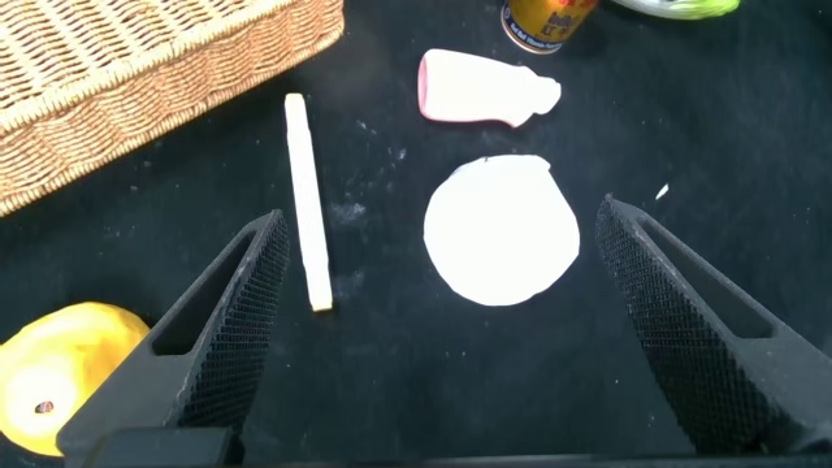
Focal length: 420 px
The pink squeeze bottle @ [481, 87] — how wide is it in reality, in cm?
5.0 centimetres
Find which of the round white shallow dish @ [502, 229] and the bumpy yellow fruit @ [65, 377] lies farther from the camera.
The round white shallow dish
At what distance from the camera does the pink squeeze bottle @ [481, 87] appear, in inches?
12.5 inches
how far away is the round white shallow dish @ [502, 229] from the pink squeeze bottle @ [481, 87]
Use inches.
4.5 inches
